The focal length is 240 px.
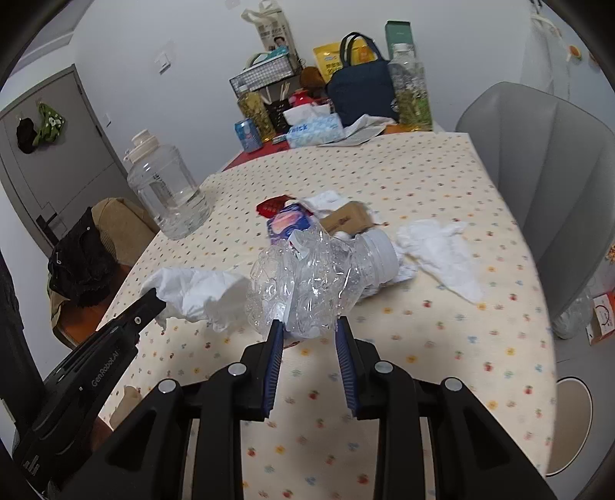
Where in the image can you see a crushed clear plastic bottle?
[308, 277]

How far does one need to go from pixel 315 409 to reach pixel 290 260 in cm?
11.9

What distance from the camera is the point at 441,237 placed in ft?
0.718

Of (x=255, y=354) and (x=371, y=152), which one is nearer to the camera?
(x=255, y=354)

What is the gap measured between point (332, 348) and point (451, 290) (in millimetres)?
121

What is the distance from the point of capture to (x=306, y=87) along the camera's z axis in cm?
72.3

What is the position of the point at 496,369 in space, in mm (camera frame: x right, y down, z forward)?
(148, 83, 126)

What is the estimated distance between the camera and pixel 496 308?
0.158 m

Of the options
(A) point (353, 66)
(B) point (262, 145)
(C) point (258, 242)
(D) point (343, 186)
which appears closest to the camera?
(C) point (258, 242)

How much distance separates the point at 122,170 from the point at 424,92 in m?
1.926

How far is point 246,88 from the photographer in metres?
0.638

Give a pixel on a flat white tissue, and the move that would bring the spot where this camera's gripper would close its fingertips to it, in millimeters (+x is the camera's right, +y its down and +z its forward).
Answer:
(442, 250), offset (132, -50, 76)

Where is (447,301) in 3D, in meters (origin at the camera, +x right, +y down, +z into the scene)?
(0.126, 0.033, 0.183)

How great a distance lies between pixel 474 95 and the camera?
59.3 cm

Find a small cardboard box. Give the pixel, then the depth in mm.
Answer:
(346,219), 199 mm

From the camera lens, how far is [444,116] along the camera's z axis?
72.0 cm

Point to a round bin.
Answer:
(569, 423)

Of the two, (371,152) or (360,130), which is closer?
(371,152)

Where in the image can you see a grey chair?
(538, 154)

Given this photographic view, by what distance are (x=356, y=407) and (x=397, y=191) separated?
1.030ft

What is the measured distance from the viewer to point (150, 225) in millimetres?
594

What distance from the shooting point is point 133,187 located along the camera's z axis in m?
0.341
